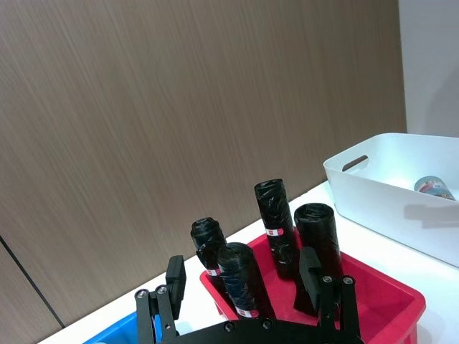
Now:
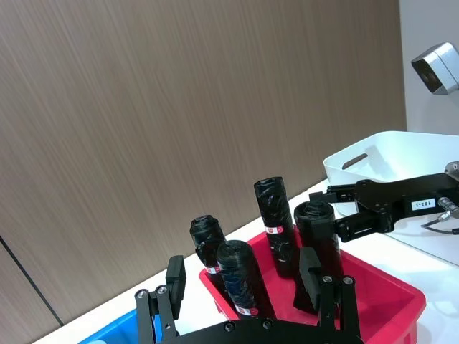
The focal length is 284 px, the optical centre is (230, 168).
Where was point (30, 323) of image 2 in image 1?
[31, 325]
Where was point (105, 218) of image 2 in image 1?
[106, 220]
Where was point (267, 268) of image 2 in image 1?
[267, 270]
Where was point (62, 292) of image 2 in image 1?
[63, 294]
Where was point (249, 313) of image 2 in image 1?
[249, 315]
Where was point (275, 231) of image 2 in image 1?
[275, 233]
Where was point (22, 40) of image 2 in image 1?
[24, 43]
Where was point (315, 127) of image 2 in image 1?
[316, 129]
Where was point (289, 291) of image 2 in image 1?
[289, 293]
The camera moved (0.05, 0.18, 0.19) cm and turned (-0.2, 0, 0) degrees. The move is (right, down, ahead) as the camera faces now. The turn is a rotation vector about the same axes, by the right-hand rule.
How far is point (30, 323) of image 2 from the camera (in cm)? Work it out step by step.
In image 1: (31, 325)
Lens distortion: small
Corrected for the turn = (31, 325) rotated by (0.2, 0, 0) degrees = (31, 324)
Parallax in x = 31 - 30 = 1 px, too small to triangulate
Estimated depth ~ 49.0 cm
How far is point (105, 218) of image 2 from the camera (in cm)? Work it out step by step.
In image 1: (106, 220)
Lens distortion: small
Corrected for the turn = (106, 220) rotated by (0.2, 0, 0) degrees = (106, 219)
Parallax in x = 106 - 105 = 1 px, too small to triangulate
Estimated depth ~ 51.4 cm
